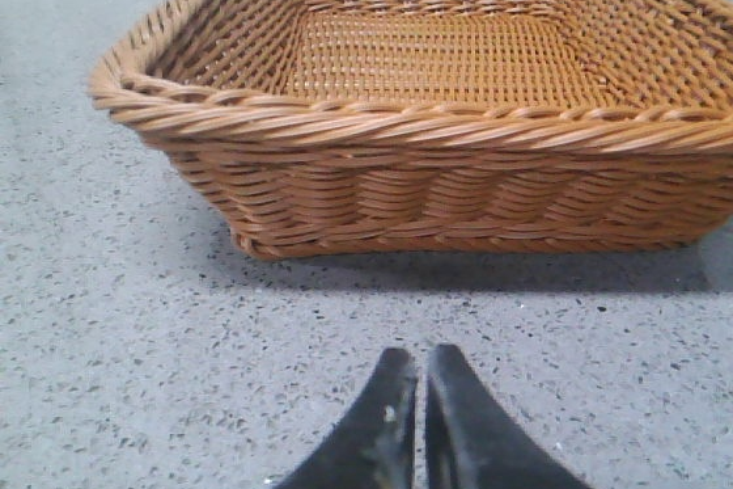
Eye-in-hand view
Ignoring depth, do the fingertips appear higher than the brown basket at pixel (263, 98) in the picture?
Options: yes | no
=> no
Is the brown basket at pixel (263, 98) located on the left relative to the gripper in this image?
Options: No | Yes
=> Yes
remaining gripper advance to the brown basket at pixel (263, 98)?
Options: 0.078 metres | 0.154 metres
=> 0.078 metres
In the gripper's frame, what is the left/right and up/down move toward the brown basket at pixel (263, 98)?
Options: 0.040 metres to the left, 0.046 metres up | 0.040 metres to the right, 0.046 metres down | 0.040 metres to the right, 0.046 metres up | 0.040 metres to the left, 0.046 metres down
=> 0.040 metres to the left, 0.046 metres up
